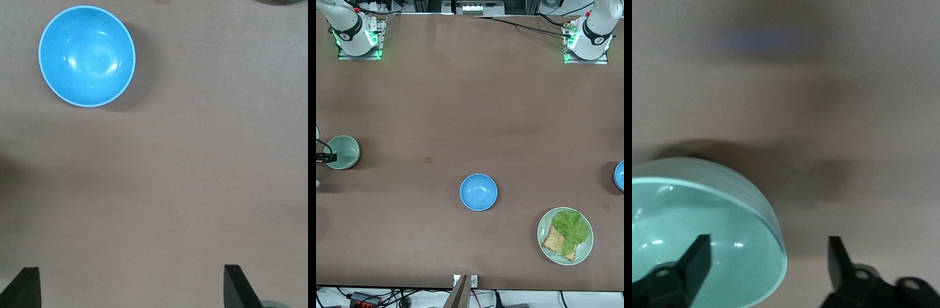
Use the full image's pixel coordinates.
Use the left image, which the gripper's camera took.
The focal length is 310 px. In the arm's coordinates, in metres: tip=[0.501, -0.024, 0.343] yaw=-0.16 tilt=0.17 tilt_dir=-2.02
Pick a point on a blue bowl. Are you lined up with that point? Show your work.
Blue bowl: at (86, 55)
Where the gripper would land: (157, 138)
Gap right in the image ≈ -0.106 m
Gap up in the image ≈ 0.131 m
Image right, in the arm's axes = (cos(yaw), sin(yaw)) = (cos(-0.16), sin(-0.16)) = (0.987, -0.159)
Image up, in the arm's axes = (-sin(yaw), cos(yaw)) = (0.159, 0.987)
Move = gap right · image right + gap up · image up = -0.106 · (0.987, -0.159) + 0.131 · (0.159, 0.987) = (-0.084, 0.146) m
New position = tip + move = (0.501, -0.024) + (-0.084, 0.146) = (0.417, 0.122) m
Distance to move = √((-0.084)² + 0.146²) = 0.168 m
Lined up (within 0.02 m)? 0.168 ≥ 0.02, so no
